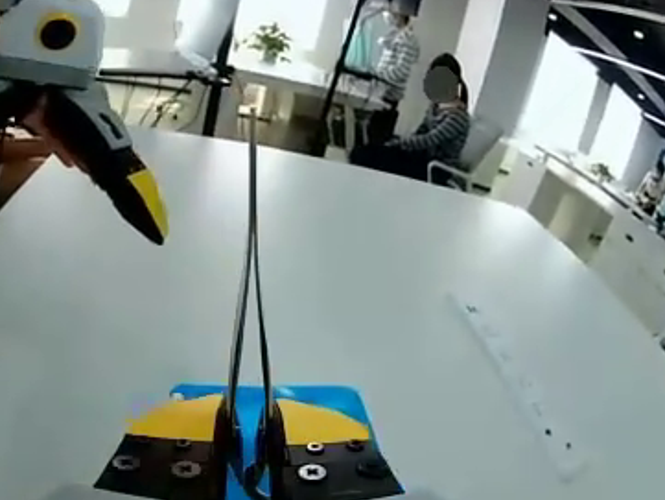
The spot at pixel <168, 303> has a depth from the camera of 32.4 cm.
The depth of the spot at pixel <262, 0> is 347.9 cm.
Looking through the camera, the spot at pixel <6, 342> is about 21.3 cm away.
Between the spot at pixel <544, 172> and the spot at pixel <524, 499>, the one lying at greater depth is the spot at pixel <544, 172>.
From the lens, the spot at pixel <159, 214> is about 21.8 cm away.
The distance between the lens and the spot at pixel <343, 307> is 40.7 cm.
